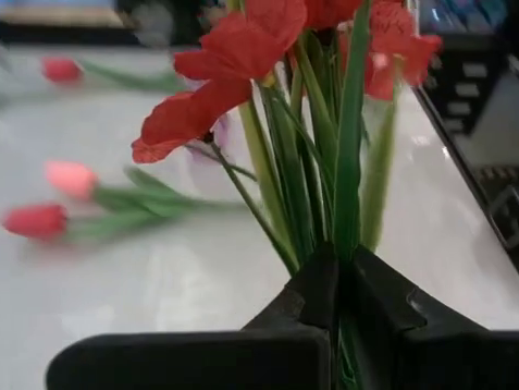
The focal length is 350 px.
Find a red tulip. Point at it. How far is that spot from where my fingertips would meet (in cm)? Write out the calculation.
Where the fingertips would meet: pixel (342, 261), depth ≈ 11.0 cm
Red tulip: pixel (36, 221), depth ≈ 30.2 cm
Ahead = object depth - fingertip depth = 30.2 - 11.0 = 19.2 cm
Right of the fingertips ≈ -24.6 cm
Down from the fingertips ≈ 0.0 cm
Straight-line distance = sqrt(ahead^2 + right^2 + down^2) = sqrt(19.2^2 + (-24.6)^2 + 0.0^2) = 31.2 cm
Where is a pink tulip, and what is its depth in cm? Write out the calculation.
Location: (72, 178)
Edges: (64, 191), (76, 162)
Size in pixels = sqrt((76 - 64)^2 + (191 - 162)^2) = 31 px
Actual size ≈ 3.1 cm
Depth = focal length * actual size / size in pixels = 350 * 3.1 / 31 = 35.0 cm
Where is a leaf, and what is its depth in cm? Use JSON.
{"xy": [347, 170], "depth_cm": 10.0}
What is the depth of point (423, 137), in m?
0.472
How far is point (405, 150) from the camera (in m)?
0.451
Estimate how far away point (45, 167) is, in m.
0.389
